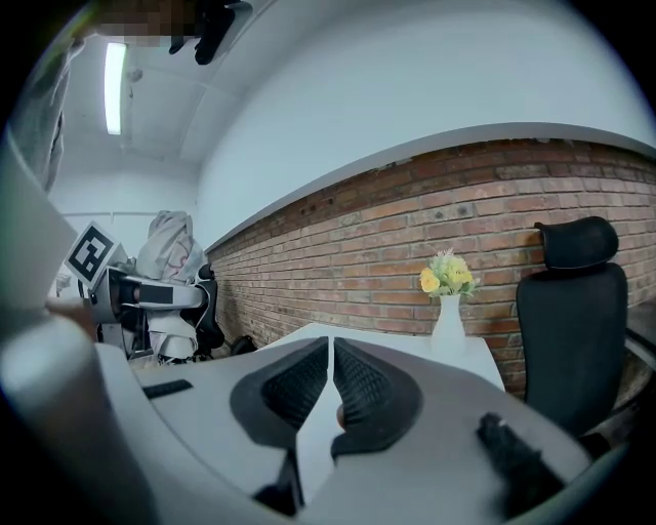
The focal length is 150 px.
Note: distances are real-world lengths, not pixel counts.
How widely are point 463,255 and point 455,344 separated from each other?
292 mm

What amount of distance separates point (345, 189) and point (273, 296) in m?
0.868

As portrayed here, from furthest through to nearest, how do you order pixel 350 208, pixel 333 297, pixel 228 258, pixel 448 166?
pixel 228 258 → pixel 333 297 → pixel 350 208 → pixel 448 166

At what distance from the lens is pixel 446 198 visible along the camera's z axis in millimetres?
452

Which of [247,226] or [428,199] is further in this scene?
[247,226]

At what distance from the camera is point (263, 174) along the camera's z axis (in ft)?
2.746

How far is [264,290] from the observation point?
3.757 ft

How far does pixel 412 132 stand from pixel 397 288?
21.93 inches

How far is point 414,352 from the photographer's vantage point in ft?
1.450

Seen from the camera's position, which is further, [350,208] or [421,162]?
[350,208]

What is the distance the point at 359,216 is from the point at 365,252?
16.0 centimetres

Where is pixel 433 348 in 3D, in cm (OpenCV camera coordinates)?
(31.4, 26.2, 38.4)

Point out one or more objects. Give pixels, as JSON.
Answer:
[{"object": "black office chair", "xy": [570, 308]}]

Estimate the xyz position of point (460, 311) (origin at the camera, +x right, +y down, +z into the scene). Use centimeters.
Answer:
(47.0, 17.7, 44.5)

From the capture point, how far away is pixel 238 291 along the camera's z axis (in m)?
1.477

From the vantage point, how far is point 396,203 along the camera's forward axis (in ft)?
1.840

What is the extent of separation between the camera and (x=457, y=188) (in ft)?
1.388

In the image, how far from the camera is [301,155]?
2.117 feet
